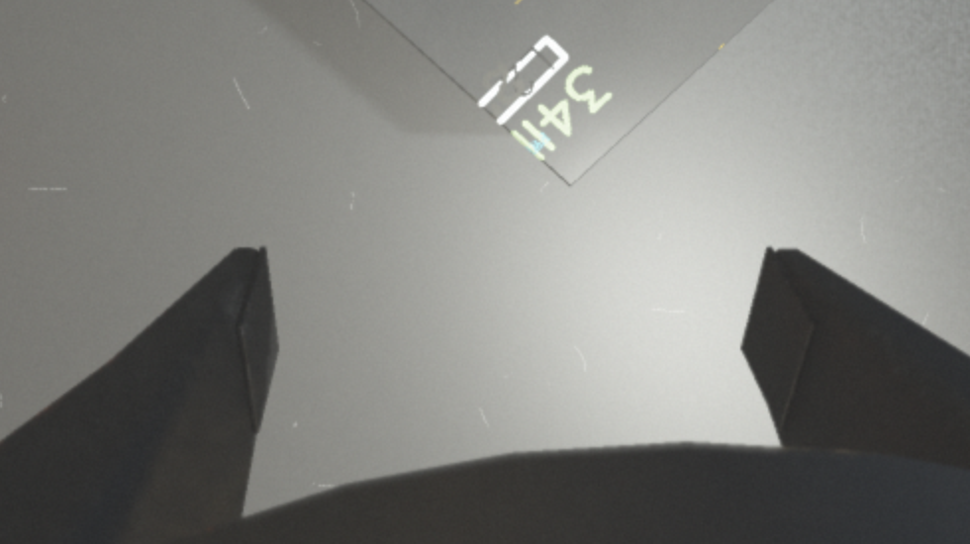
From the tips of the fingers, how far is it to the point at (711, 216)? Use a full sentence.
The distance from the fingertips to the point at (711, 216) is 7.6 in.
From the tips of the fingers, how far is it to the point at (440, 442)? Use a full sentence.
The distance from the fingertips to the point at (440, 442) is 9.0 in.
